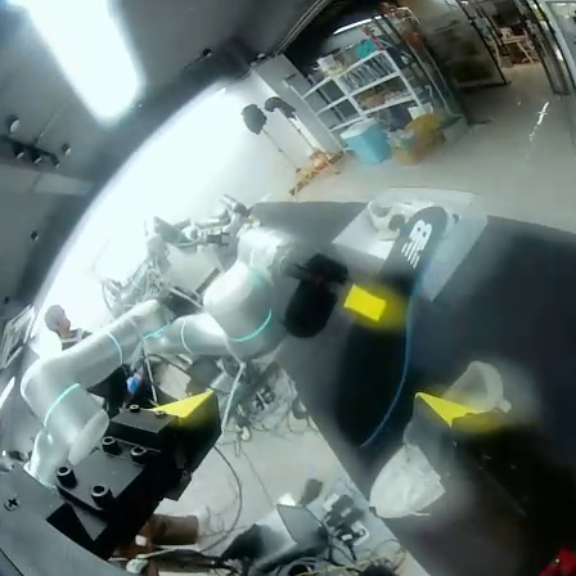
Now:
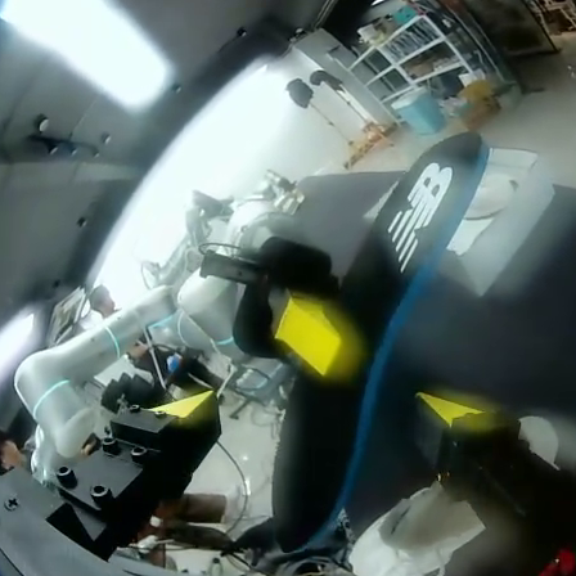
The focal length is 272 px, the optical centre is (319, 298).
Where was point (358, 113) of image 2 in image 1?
[306, 141]
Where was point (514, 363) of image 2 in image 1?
[462, 342]
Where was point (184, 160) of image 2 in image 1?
[138, 179]
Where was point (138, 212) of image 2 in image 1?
[89, 230]
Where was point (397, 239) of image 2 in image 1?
[410, 256]
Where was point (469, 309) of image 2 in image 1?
[424, 310]
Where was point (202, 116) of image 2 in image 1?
[159, 135]
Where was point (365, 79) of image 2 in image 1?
[317, 107]
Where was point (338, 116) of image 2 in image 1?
[288, 143]
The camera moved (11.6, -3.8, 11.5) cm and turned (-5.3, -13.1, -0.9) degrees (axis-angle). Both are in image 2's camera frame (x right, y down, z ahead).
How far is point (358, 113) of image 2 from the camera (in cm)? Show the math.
Same point in image 1: (306, 141)
Lens distortion: too large to triangulate
Estimated depth ≈ 391.9 cm
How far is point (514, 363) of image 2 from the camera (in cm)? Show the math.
Same point in image 1: (462, 342)
Lens distortion: too large to triangulate
Estimated depth ≈ 29.1 cm
